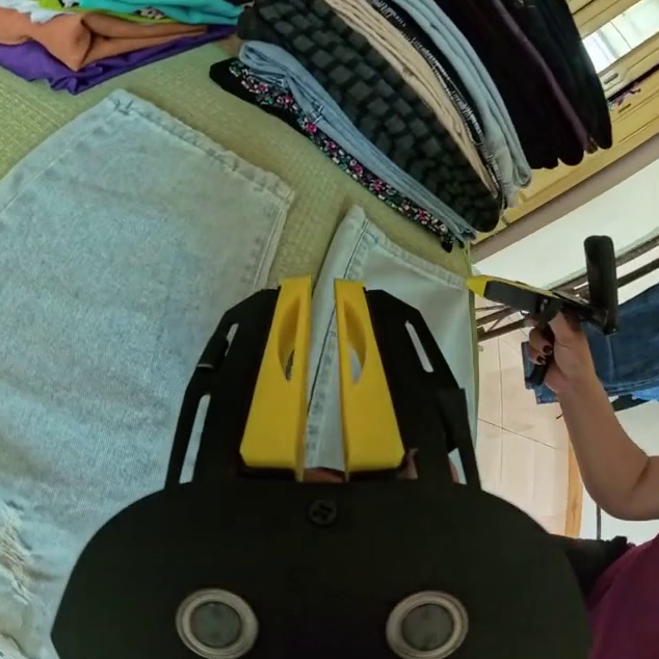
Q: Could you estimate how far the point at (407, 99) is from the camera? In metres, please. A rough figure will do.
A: about 0.31 metres
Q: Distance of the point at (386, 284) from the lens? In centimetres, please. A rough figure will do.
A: about 39 centimetres
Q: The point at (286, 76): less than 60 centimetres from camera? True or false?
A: true
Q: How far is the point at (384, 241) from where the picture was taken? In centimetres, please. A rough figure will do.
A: about 41 centimetres
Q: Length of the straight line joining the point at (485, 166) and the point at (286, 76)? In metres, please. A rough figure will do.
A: about 0.35 metres
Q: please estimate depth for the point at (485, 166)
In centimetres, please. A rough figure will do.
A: about 40 centimetres
